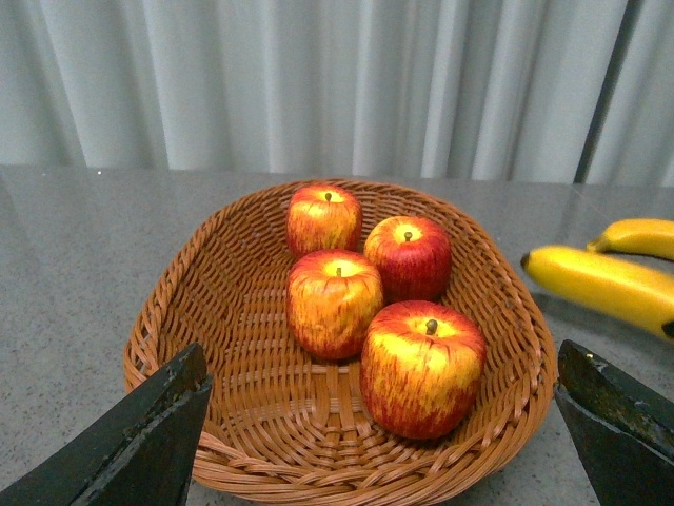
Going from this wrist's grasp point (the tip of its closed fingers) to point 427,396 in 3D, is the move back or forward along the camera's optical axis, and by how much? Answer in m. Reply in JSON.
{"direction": "forward", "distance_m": 0.103}

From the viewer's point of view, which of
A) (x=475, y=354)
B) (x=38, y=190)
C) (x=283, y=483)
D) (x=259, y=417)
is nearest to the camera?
(x=283, y=483)

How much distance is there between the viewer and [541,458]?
0.790ft

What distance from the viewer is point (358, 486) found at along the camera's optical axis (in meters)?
0.16

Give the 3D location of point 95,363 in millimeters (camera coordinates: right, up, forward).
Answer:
(-175, -75, 302)

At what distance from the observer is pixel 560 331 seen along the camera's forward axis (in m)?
0.35

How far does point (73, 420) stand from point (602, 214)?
615 millimetres

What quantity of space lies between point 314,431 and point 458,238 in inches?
8.09

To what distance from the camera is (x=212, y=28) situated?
0.59m

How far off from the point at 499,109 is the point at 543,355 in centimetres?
49.5

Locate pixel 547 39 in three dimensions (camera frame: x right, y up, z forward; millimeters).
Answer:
(297, 309, 587)

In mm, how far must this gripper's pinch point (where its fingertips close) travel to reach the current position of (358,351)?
183

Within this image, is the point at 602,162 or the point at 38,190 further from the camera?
the point at 602,162

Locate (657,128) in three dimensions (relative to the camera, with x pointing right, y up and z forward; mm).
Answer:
(486, 198, 631)

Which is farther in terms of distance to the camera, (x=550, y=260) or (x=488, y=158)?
(x=488, y=158)

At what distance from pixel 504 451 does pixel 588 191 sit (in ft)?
1.90

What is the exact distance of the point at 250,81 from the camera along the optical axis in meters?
0.62

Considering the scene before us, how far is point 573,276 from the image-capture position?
1.108 feet

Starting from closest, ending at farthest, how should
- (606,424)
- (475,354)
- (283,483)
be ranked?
1. (606,424)
2. (283,483)
3. (475,354)

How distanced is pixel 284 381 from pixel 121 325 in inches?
6.21

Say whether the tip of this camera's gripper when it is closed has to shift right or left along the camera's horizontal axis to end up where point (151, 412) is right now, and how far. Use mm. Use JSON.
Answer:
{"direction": "left", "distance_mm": 43}

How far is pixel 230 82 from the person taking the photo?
25.14 inches

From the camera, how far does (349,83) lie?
621mm

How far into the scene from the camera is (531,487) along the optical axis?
0.23m

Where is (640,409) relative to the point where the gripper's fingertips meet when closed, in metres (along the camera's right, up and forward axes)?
(0.044, -0.008, -0.028)

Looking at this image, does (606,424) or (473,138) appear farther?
(473,138)

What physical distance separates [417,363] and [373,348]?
0.079 feet
